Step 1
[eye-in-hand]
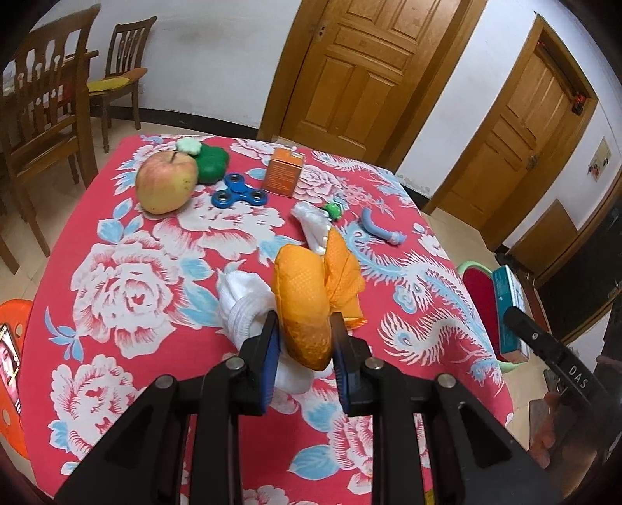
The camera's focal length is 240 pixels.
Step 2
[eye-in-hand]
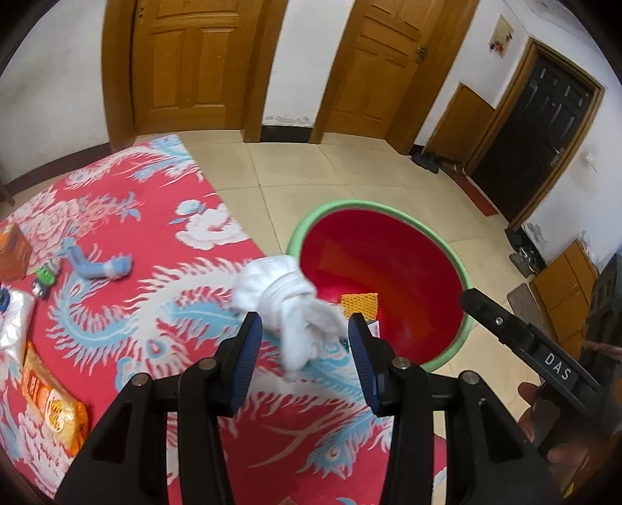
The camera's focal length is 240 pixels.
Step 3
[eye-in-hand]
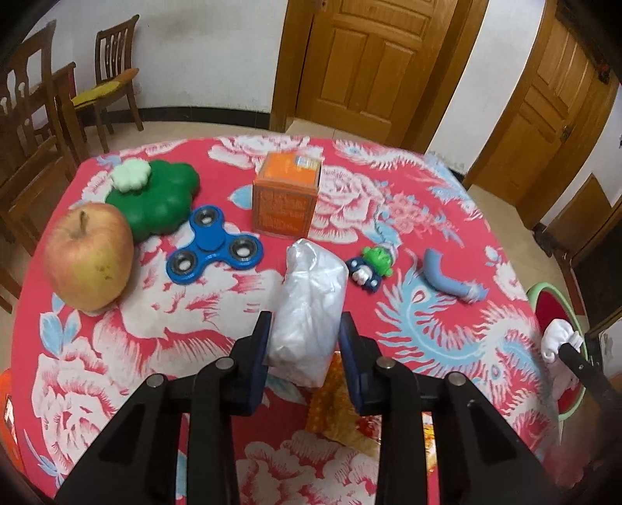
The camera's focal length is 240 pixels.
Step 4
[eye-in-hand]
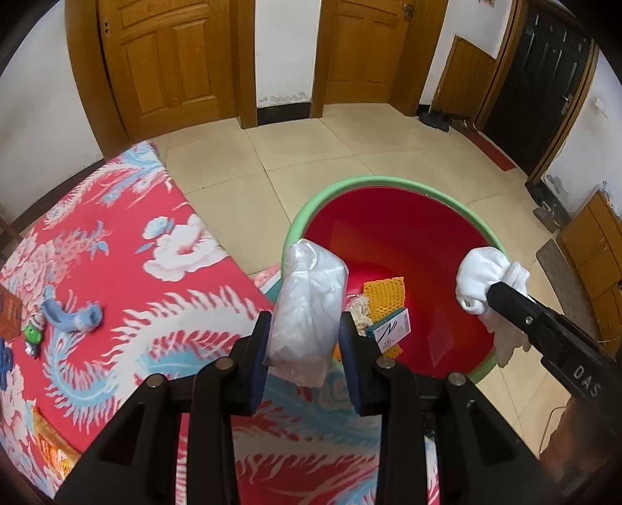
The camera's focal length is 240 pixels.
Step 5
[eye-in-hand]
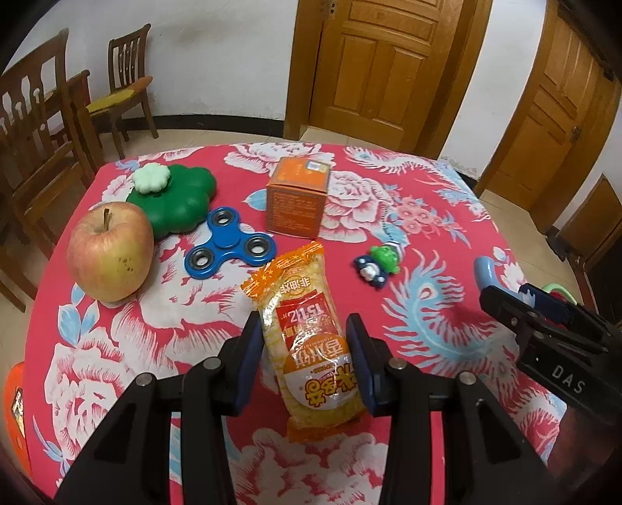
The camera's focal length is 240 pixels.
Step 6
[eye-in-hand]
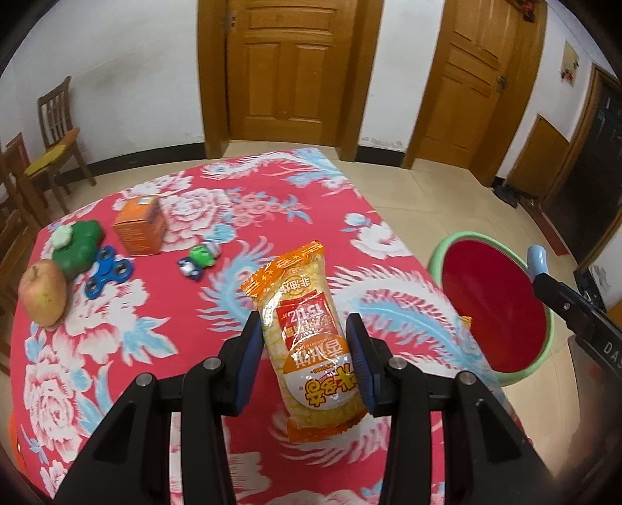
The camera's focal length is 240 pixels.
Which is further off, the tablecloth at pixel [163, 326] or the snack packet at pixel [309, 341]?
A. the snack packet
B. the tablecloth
B
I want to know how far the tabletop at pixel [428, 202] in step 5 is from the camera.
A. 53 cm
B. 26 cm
B
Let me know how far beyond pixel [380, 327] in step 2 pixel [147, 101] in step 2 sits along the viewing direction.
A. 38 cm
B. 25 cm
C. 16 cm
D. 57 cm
D
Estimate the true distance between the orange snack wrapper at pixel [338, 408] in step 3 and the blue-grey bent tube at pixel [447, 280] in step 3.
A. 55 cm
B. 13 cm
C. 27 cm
B
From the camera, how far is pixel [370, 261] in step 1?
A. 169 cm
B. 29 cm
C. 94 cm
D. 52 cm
B
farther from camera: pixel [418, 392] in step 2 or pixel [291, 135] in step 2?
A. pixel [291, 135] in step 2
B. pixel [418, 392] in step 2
A
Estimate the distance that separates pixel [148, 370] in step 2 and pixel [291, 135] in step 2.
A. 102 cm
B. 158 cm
B
